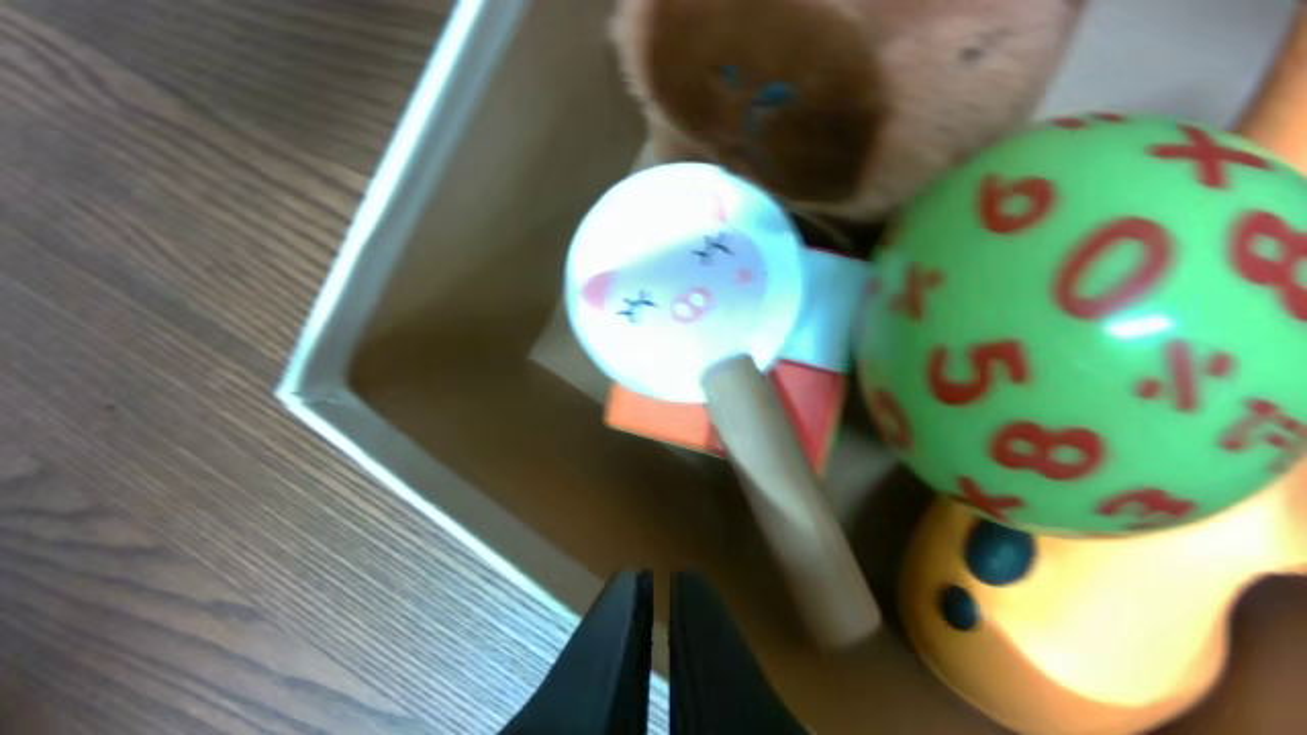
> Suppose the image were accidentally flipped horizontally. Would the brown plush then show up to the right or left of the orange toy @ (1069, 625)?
right
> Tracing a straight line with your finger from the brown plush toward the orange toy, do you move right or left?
right
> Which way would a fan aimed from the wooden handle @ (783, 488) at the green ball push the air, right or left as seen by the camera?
right
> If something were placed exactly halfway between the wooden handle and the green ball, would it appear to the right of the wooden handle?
yes
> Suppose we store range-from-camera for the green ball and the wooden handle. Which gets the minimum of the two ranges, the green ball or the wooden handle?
the green ball
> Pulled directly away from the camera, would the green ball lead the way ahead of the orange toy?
no
